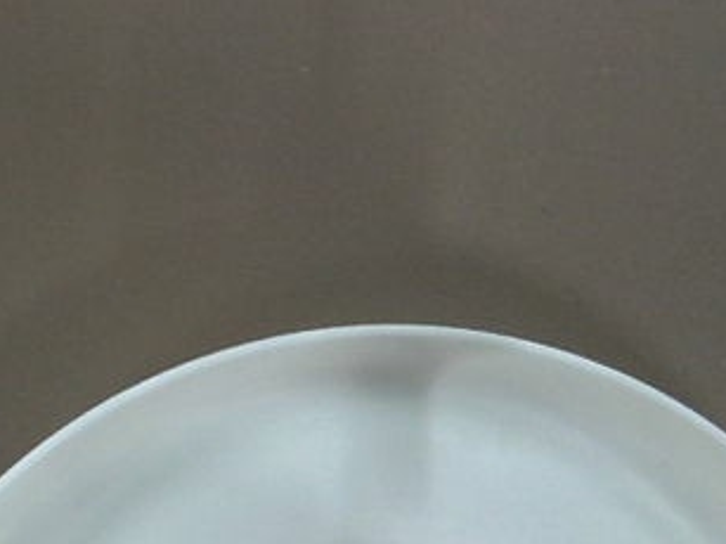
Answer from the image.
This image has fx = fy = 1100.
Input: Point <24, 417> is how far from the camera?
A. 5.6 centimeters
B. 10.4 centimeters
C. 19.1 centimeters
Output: C. 19.1 centimeters
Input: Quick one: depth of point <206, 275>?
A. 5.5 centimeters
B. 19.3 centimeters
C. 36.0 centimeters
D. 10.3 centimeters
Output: B. 19.3 centimeters
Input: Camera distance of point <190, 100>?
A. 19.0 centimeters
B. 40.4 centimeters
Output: A. 19.0 centimeters
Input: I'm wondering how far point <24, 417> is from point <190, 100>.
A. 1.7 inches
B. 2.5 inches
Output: B. 2.5 inches
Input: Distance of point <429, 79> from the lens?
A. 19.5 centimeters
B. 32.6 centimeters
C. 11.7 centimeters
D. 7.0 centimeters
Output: A. 19.5 centimeters
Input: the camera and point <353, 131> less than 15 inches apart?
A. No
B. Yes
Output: B. Yes
